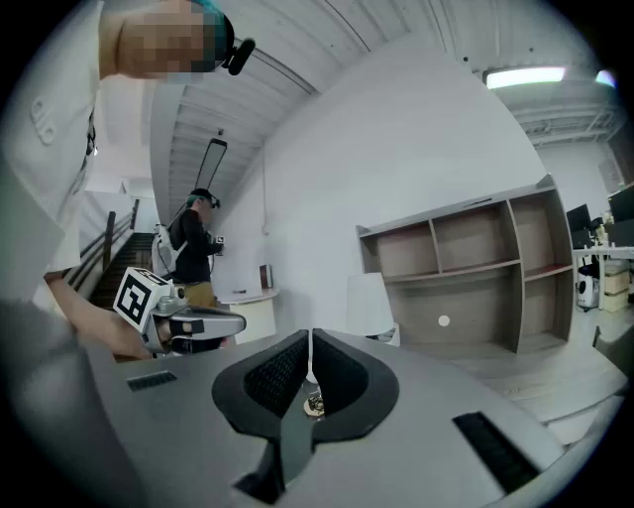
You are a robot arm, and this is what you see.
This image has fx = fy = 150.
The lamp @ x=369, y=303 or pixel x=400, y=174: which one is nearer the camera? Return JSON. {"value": "lamp @ x=369, y=303"}
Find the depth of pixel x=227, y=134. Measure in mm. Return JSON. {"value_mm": 1497}
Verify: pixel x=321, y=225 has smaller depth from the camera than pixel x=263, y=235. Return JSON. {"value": true}
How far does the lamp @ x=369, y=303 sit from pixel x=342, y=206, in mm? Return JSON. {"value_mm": 673}
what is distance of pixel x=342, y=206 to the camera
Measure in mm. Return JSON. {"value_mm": 921}
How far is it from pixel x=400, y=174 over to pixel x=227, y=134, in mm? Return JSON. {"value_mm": 2150}
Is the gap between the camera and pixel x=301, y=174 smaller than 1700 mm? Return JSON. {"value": true}
